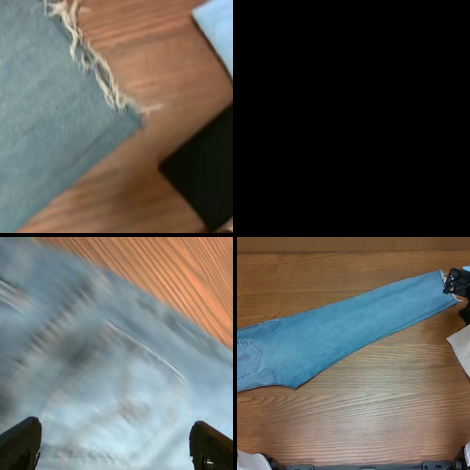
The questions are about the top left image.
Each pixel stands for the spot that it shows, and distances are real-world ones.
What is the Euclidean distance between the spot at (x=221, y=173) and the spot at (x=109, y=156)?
Roughly 7.6 centimeters.
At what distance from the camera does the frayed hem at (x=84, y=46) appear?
Roughly 23.6 centimeters.
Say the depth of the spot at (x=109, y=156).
Roughly 23.1 centimeters.
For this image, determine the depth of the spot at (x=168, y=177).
Roughly 22.7 centimeters.
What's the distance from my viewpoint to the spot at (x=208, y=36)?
Roughly 22.9 centimeters.
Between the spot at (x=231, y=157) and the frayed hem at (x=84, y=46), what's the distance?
Roughly 12.8 centimeters.
